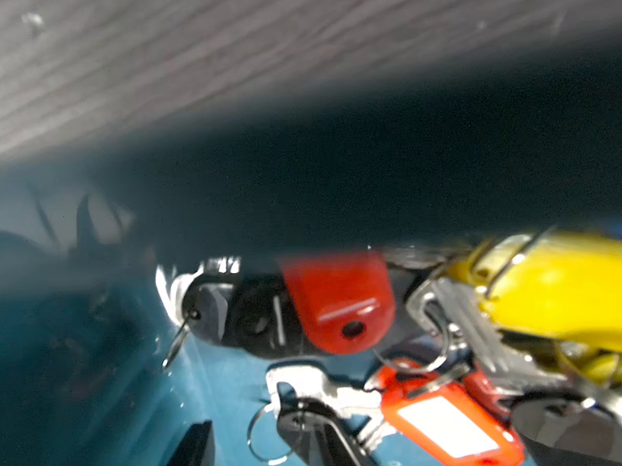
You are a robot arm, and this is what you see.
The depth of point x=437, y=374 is 9 cm.
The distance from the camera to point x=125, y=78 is 8 cm.
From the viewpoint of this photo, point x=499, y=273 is 8 cm away.
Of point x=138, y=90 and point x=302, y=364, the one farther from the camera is point x=302, y=364.
